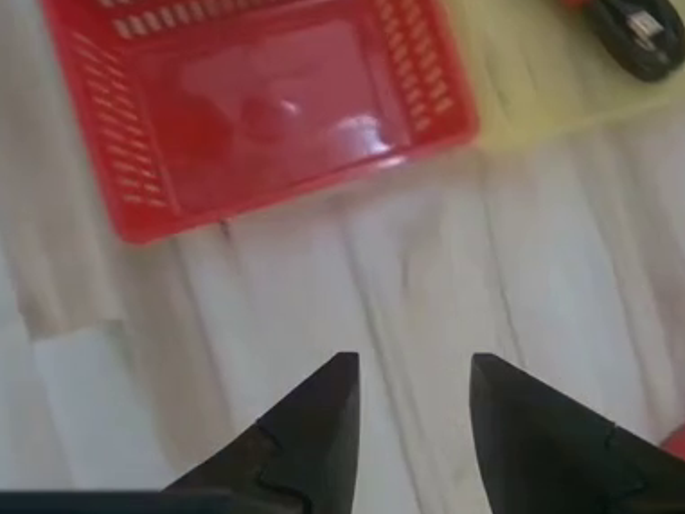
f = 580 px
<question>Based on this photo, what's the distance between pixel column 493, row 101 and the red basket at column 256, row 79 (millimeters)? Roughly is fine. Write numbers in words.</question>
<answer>one hundred twenty millimetres</answer>
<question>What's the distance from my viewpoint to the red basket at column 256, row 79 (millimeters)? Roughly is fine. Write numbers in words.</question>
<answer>two hundred ninety millimetres</answer>
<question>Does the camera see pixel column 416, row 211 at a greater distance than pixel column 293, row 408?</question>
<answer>yes</answer>
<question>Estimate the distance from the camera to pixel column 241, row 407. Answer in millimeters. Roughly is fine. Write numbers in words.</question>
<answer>two hundred eighty-one millimetres</answer>
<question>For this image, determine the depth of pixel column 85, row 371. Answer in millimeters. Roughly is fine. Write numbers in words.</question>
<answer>two hundred seventy-seven millimetres</answer>
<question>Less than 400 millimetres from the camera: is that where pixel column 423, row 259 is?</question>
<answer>yes</answer>
